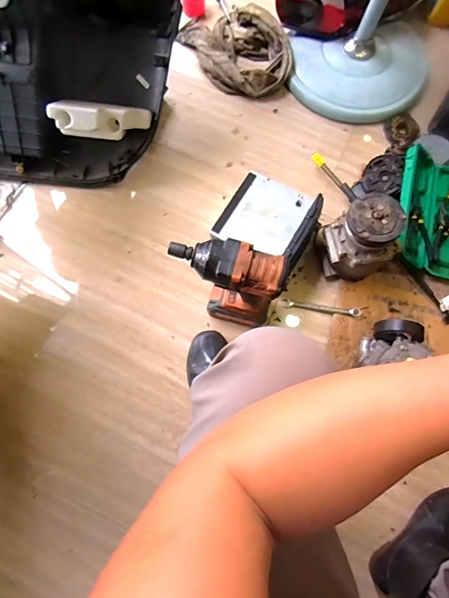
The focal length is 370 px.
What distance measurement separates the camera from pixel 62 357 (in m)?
0.785

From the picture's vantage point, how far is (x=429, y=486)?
29.82 inches

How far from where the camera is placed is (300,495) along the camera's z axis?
0.723 ft

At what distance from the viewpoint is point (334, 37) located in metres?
0.997

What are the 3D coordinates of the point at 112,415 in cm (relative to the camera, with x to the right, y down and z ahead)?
(-23.3, 24.3, 76.0)

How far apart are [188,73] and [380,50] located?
0.529 metres

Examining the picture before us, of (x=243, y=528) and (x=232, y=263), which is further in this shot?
(x=232, y=263)

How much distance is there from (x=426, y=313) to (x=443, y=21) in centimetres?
90.2

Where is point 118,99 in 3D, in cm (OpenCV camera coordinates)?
(-25.1, -47.3, 86.4)

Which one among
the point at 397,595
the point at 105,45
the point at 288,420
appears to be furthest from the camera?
the point at 105,45

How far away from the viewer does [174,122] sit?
38.32 inches

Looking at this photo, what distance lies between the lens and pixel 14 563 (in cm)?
66.9

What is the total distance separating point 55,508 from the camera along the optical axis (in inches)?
27.80

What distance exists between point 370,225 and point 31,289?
750mm

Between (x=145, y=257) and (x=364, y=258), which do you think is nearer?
(x=364, y=258)

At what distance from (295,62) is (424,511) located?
1096 millimetres

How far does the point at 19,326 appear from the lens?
2.681 feet

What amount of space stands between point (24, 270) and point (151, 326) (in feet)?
1.105

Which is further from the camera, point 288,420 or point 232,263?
point 232,263

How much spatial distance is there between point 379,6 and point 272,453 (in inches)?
42.00

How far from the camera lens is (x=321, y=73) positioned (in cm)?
97.7

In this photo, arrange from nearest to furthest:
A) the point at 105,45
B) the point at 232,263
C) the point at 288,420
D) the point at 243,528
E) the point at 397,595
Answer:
1. the point at 243,528
2. the point at 288,420
3. the point at 232,263
4. the point at 397,595
5. the point at 105,45

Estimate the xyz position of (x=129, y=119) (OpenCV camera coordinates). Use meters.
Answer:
(-0.211, -0.400, 0.811)
